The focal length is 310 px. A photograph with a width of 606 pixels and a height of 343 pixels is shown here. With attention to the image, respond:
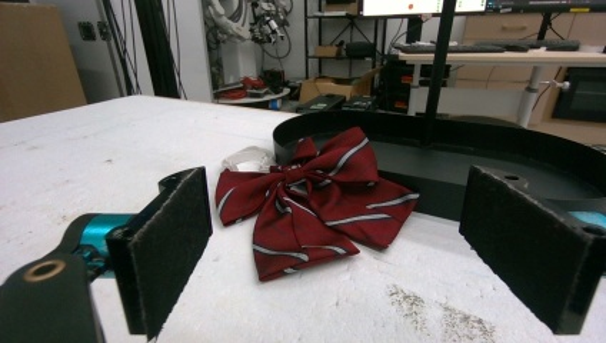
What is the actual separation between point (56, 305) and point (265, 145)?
1.093 feet

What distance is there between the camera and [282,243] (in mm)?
200

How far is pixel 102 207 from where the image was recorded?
0.25 meters

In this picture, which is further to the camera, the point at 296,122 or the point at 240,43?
the point at 240,43

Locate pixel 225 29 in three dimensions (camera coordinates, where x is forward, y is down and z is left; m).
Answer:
(2.745, -1.258, 0.687)

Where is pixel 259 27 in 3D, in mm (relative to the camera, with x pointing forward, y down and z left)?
(3033, -1403, 423)

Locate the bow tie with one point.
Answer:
[315,196]

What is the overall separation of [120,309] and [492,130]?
1.180 feet

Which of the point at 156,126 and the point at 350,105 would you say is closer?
the point at 156,126

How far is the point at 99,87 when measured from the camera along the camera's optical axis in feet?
6.43

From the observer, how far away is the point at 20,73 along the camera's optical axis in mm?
1511

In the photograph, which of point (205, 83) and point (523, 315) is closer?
point (523, 315)

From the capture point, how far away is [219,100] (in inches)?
113.93

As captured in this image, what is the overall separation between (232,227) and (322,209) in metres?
0.07

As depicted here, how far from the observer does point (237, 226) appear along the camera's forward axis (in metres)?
0.23

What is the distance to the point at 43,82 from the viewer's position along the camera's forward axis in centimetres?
159.0

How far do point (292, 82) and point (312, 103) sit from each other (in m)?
1.73

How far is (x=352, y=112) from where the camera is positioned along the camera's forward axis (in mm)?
387
